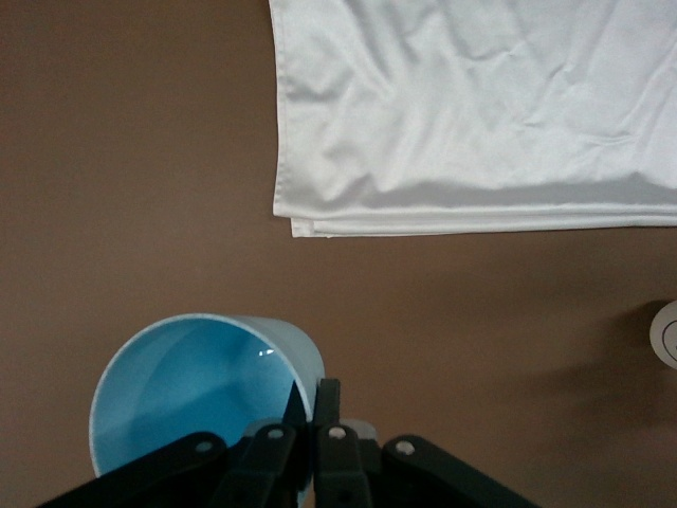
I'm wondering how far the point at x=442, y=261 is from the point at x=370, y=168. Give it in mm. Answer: About 148 millimeters.
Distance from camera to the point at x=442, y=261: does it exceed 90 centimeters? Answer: No.
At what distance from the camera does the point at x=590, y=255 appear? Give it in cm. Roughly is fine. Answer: About 50 centimeters.
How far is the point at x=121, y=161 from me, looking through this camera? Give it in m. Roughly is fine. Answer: About 0.55 meters.
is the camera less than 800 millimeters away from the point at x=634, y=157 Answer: Yes.
